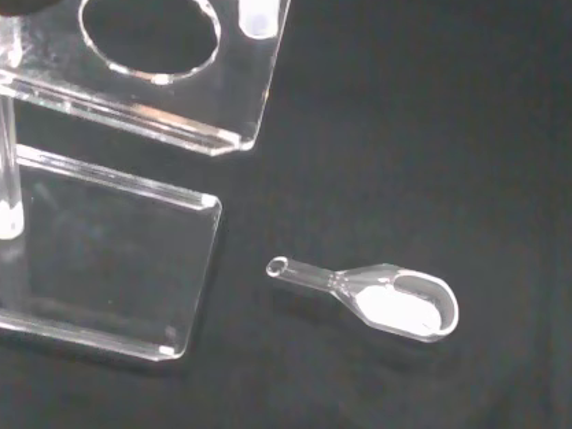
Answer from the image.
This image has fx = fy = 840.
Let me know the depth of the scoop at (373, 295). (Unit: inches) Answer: about 17.8 inches
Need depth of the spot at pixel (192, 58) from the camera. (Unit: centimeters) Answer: about 51.1 centimeters
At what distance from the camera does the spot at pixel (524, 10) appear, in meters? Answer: about 0.599 meters
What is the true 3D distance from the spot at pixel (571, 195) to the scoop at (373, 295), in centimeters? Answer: about 16.4 centimeters
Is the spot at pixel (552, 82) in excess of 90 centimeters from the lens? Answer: no
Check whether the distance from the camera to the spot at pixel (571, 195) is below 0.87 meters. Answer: yes
